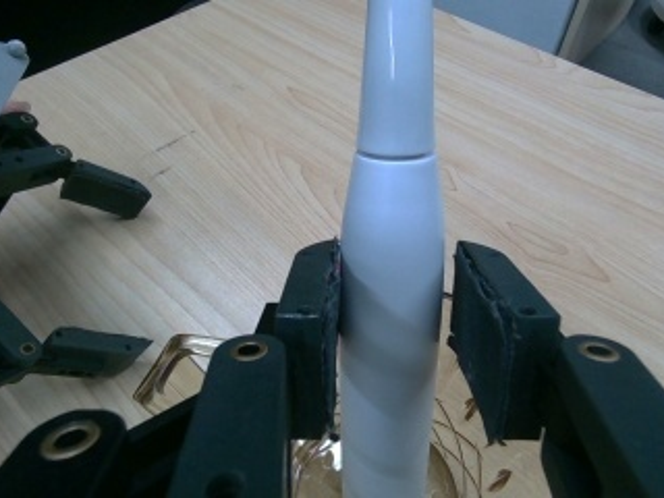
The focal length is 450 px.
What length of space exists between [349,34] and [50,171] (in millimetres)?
266

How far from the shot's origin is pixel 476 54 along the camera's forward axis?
0.367m

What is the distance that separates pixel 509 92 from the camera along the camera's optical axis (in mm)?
335

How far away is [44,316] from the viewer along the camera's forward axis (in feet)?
0.765

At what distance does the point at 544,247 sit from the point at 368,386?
0.190 metres

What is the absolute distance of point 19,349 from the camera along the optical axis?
0.556ft

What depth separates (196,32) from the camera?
15.65 inches

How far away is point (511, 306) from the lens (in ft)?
0.239

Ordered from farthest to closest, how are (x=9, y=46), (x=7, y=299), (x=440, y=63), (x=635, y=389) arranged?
(x=440, y=63) → (x=7, y=299) → (x=9, y=46) → (x=635, y=389)

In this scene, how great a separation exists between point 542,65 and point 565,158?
0.112 m

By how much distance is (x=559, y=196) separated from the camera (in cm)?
27.0

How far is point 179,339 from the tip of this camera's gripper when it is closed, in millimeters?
145

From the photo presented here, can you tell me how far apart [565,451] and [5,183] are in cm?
24.3

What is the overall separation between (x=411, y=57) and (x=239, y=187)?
21.6 cm

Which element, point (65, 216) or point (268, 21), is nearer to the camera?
point (65, 216)

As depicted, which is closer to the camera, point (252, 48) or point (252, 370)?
point (252, 370)

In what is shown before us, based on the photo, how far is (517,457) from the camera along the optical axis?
181mm

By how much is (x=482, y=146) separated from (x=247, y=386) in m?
0.276

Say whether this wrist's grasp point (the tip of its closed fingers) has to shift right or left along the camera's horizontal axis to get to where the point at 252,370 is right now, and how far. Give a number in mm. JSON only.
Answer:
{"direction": "left", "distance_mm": 27}

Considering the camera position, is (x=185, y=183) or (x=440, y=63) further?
(x=440, y=63)

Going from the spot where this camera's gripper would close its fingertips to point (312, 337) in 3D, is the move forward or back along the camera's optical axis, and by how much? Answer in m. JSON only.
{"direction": "back", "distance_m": 0.038}

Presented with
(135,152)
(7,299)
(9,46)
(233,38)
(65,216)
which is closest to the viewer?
(9,46)

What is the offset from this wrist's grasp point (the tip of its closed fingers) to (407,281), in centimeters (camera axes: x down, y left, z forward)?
(0.0, 0.1, -2.4)

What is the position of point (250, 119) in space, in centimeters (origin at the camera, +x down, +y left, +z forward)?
(-9.2, 5.7, 32.2)

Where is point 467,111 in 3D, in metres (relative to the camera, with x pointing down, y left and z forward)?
(-0.100, -0.099, 0.322)

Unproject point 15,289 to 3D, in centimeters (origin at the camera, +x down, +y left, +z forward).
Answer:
(2.1, 16.4, 24.3)

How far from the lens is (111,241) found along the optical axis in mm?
262
